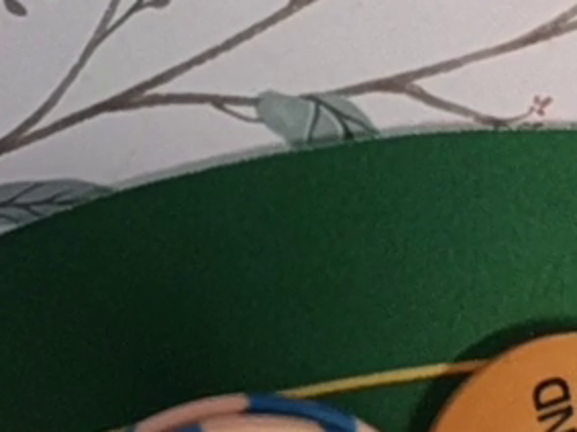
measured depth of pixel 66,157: 4 in
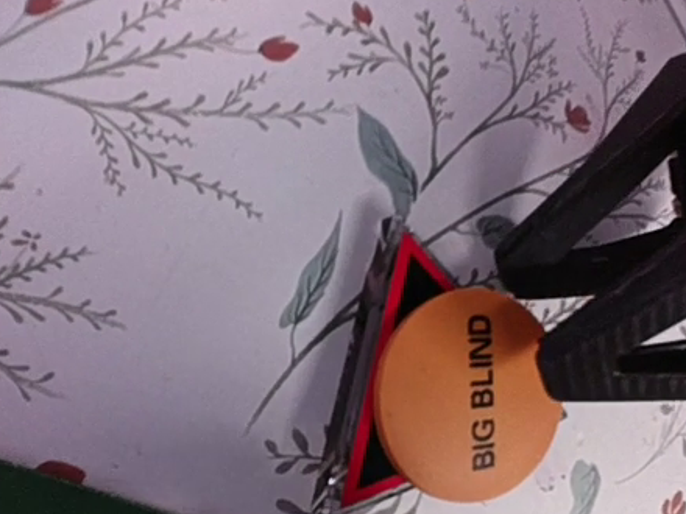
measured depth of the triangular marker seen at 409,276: 4 in
